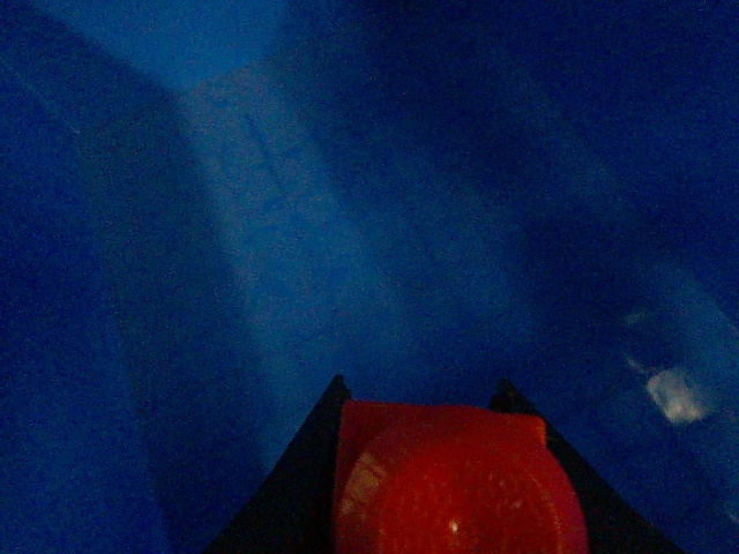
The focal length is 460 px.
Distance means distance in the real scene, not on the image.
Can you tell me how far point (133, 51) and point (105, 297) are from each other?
0.169 metres

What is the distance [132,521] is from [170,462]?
35 mm

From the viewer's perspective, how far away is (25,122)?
27.3 centimetres

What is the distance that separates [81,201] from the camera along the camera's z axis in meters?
0.298

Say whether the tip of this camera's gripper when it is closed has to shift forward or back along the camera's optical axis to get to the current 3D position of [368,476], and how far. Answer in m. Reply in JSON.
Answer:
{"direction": "back", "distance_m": 0.039}

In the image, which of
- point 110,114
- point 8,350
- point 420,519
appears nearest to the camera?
point 420,519

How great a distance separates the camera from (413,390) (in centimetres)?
24.7

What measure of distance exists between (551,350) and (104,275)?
268 millimetres

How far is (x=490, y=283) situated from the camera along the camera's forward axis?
269mm

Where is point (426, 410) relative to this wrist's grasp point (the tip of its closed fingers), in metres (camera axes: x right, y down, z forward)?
(-0.001, -0.003, -0.027)

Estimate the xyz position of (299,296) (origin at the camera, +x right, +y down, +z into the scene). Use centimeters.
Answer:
(-4.6, 0.6, 27.2)

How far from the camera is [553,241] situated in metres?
0.276

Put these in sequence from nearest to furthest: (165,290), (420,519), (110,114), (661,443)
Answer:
(420,519) → (661,443) → (165,290) → (110,114)

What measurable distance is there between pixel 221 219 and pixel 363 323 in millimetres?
117

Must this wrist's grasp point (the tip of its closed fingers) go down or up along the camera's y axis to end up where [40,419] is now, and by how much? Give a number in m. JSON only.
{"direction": "down", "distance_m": 0.031}

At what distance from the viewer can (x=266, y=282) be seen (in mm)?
277

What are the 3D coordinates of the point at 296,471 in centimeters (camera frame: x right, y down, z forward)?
(-1.2, 2.8, 6.9)

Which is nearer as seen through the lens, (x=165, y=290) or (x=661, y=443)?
(x=661, y=443)

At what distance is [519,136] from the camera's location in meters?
0.307

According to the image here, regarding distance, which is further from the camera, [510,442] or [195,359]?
[195,359]

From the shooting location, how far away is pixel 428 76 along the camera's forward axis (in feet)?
1.084

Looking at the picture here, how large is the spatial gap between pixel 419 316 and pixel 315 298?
0.062 meters

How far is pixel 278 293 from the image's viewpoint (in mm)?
274

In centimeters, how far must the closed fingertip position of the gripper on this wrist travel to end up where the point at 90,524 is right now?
16.8

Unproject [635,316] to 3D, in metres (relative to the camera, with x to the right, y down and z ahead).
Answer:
(0.143, 0.017, 0.254)

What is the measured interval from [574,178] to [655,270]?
75 millimetres

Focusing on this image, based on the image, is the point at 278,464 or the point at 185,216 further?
the point at 185,216
